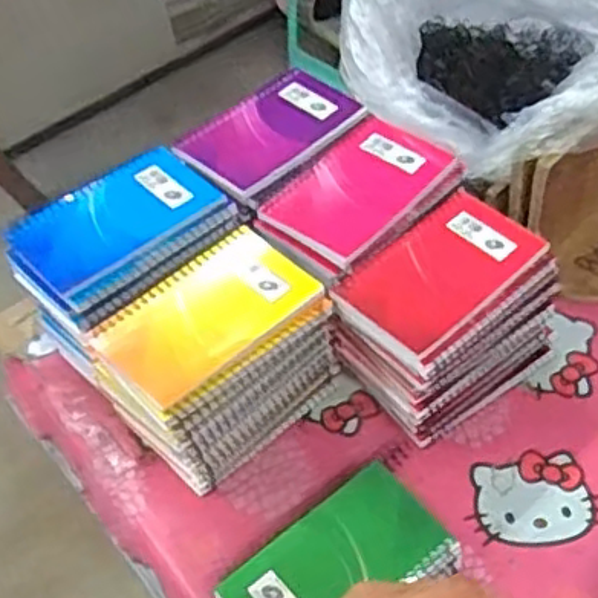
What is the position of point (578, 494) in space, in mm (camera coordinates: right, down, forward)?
(196, 138, 582)

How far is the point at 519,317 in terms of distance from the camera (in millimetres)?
590

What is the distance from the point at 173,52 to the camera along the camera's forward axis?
2.036 metres

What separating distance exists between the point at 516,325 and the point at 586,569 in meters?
0.173

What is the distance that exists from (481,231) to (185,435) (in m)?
0.240

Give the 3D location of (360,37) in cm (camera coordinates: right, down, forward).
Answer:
(5.2, -21.4, 72.3)

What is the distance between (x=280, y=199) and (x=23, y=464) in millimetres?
1047

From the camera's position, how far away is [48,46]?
1.931 m

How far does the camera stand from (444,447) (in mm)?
616

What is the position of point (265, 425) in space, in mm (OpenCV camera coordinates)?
(-22, 90, 619)

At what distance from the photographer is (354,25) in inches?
28.48

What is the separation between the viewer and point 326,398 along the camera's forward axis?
2.147 feet

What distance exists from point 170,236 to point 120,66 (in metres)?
1.475

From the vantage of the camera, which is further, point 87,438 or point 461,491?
point 87,438

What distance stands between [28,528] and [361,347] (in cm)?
102.7

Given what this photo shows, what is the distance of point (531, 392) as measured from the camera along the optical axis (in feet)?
2.100

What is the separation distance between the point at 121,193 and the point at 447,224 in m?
0.237

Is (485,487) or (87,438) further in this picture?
(87,438)

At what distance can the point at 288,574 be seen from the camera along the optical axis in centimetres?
55.2

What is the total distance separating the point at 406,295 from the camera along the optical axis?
572 mm
